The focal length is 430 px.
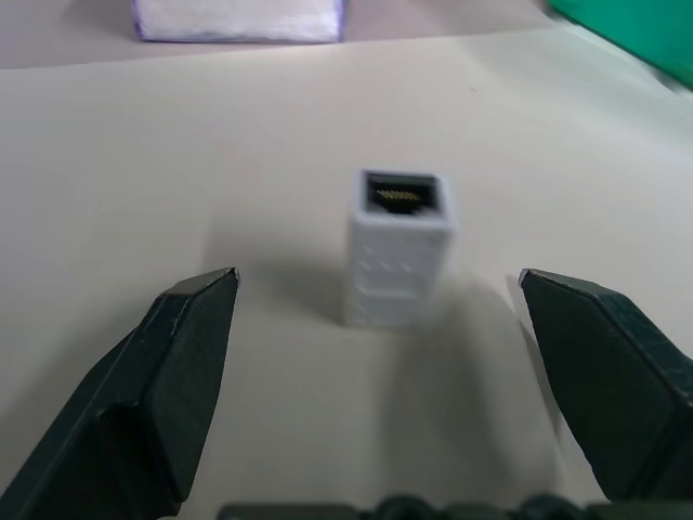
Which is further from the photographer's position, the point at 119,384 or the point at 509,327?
the point at 509,327

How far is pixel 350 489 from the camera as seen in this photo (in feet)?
0.25

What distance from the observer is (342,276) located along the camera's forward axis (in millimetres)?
108

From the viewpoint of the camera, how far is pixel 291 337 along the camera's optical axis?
0.319ft

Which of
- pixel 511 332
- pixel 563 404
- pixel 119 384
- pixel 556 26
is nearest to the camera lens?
pixel 119 384

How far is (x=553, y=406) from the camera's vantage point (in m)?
0.09

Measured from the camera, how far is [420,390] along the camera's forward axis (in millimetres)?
92

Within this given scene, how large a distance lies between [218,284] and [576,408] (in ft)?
0.23

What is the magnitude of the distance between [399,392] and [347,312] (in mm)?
21

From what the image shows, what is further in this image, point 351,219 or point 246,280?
point 246,280

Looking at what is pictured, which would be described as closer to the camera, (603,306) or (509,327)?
(603,306)

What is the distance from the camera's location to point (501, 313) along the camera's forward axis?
0.10 m

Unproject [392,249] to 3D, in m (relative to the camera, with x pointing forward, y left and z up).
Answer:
(0.083, -0.009, 0.002)

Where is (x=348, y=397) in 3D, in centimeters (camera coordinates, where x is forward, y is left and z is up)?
(8.9, -0.1, -2.9)

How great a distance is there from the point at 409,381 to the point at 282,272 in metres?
0.04

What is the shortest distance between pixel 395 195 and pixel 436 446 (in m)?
0.05

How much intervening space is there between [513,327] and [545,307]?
1.4 centimetres

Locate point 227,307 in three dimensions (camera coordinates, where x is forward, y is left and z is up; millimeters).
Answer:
(91, 25, -10)

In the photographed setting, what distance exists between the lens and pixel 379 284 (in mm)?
90

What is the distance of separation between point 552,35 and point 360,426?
239 mm

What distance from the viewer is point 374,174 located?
0.09 meters

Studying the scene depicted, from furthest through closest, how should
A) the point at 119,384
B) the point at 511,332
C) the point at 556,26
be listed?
the point at 556,26 → the point at 511,332 → the point at 119,384

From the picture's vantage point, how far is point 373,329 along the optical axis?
10.1 cm
